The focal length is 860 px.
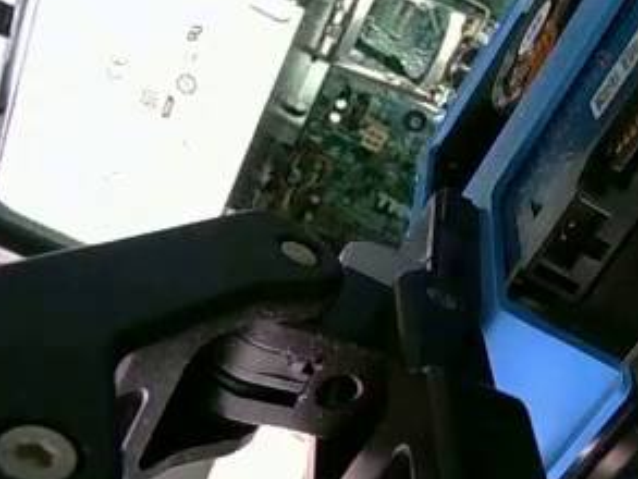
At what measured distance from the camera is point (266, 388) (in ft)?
0.35

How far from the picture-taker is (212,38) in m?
0.29

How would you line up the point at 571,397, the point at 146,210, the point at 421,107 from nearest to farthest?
the point at 571,397 → the point at 146,210 → the point at 421,107

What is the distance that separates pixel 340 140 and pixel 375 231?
52mm

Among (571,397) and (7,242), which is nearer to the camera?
(571,397)

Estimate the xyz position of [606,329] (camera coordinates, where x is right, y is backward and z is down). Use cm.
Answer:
(4.6, -13.2, 1.4)

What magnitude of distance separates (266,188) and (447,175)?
0.26 meters

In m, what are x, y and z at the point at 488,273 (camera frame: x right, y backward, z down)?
(0.027, -0.137, 0.005)

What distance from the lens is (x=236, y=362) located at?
0.345ft

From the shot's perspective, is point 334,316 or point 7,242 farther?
point 7,242

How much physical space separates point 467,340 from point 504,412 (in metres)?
0.02

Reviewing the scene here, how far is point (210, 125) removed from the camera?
0.30 metres

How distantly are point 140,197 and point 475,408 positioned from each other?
246mm

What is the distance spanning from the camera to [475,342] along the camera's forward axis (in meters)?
0.11

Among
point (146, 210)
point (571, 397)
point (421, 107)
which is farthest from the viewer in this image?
point (421, 107)

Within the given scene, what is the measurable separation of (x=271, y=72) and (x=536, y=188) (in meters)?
0.16

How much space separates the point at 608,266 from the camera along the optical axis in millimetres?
130

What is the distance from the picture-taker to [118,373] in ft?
0.28

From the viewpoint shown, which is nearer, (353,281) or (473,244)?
(353,281)

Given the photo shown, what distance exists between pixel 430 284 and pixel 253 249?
26 millimetres

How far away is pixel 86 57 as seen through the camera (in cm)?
30.2

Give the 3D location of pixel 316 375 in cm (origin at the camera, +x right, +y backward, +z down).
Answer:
(0.0, -10.8, 1.7)

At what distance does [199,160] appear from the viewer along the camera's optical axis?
0.31 meters
